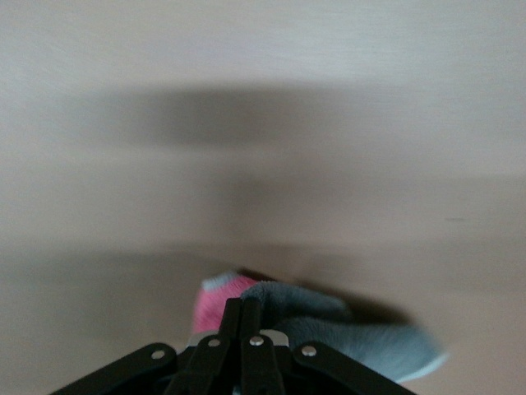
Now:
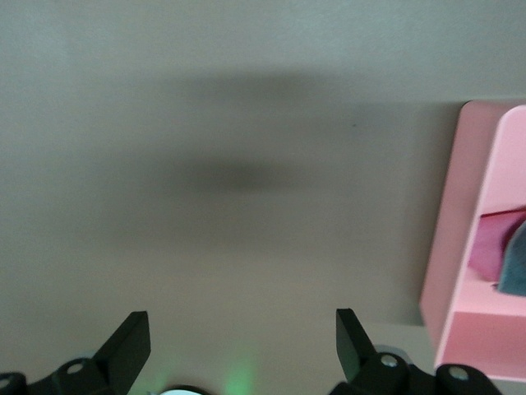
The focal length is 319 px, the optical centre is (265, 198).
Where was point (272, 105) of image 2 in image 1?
[284, 180]
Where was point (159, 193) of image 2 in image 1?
[68, 337]
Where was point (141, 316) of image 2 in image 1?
on the gripper
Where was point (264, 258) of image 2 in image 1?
out of view
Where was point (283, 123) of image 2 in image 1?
[306, 213]
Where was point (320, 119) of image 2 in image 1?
[383, 207]
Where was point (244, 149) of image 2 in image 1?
[227, 262]
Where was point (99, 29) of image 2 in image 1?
out of view
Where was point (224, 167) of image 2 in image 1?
[189, 294]
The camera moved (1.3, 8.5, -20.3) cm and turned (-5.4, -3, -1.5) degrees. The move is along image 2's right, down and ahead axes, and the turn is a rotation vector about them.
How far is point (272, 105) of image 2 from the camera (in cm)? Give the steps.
Match in image 1: (284, 180)
Lens distortion: small
Corrected for the turn = (284, 180) rotated by (5.4, 3, 1.5) degrees = (302, 150)
Disparity in y = 150 − 105 = 45 px
Pixels from centre = 150 − 198 = -48 px
Depth = (focal length × move down − pixels from centre × move ahead) ÷ disparity = (319 × 8.5 − (-48) × (-20.3)) ÷ 45 = (2711.5 − 974.4) ÷ 45 = 1737.1 ÷ 45 = 38.6 cm
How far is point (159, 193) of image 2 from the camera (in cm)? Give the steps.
Match in image 1: (68, 337)
Lens distortion: small
Corrected for the turn = (68, 337) rotated by (5.4, 3, 1.5) degrees = (94, 294)
Disparity in y = 294 − 193 = 101 px
Pixels from centre = 294 − 198 = 96 px
Depth = (focal length × move down − pixels from centre × move ahead) ÷ disparity = (319 × 8.5 − 96 × (-20.3)) ÷ 101 = (2711.5 − (-1948.8)) ÷ 101 = 4660.3 ÷ 101 = 46.1 cm
